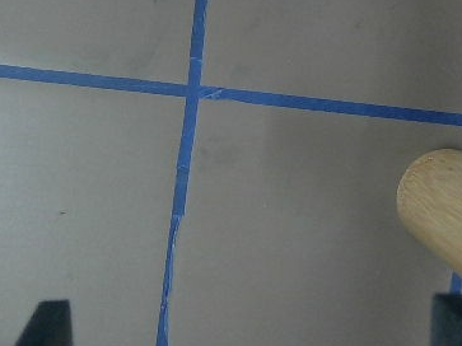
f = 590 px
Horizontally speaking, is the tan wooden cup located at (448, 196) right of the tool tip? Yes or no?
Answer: Yes.
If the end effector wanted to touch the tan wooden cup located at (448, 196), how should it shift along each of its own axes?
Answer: 0.156 m right, then 0.039 m down, then 0.245 m forward.
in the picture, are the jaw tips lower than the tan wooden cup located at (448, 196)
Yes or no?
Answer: Yes.
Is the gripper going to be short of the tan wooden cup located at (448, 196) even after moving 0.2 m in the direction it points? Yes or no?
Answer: Yes.
